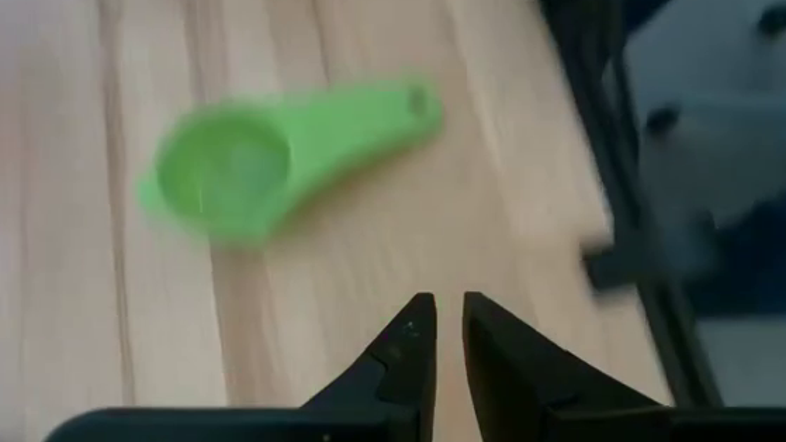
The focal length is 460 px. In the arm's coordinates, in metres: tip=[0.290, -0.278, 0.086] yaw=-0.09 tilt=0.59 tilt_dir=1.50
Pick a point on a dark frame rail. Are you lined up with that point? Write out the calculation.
Dark frame rail: at (610, 162)
Where the gripper would land: (430, 331)
Error right in the picture ~ 0.085 m
Error up in the picture ~ 0.077 m
Picture right, in the arm's axes = (cos(yaw), sin(yaw)) = (cos(-0.09), sin(-0.09)) = (0.996, -0.090)
Picture up, in the arm's axes = (-sin(yaw), cos(yaw)) = (0.090, 0.996)
Move = error right * picture right + error up * picture up = 0.085 * (0.996, -0.090) + 0.077 * (0.090, 0.996) = (0.092, 0.069) m
New position = tip + move = (0.290, -0.278) + (0.092, 0.069) = (0.382, -0.209) m
Distance to move = sqrt(0.092**2 + 0.069**2) = 0.115 m
Lined up (within 0.02 m)? 0.115 >= 0.02, so no
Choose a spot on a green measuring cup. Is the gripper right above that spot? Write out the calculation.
Green measuring cup: at (276, 158)
Where the gripper would land: (430, 331)
Error right in the picture ~ -0.066 m
Error up in the picture ~ 0.072 m
Picture right, in the arm's axes = (cos(yaw), sin(yaw)) = (cos(-0.09), sin(-0.09)) = (0.996, -0.090)
Picture up, in the arm's axes = (-sin(yaw), cos(yaw)) = (0.090, 0.996)
Move = error right * picture right + error up * picture up = -0.066 * (0.996, -0.090) + 0.072 * (0.090, 0.996) = (-0.059, 0.078) m
New position = tip + move = (0.290, -0.278) + (-0.059, 0.078) = (0.231, -0.200) m
Distance to move = sqrt((-0.059)**2 + 0.078**2) = 0.098 m
Lined up (within 0.02 m)? 0.098 >= 0.02, so no
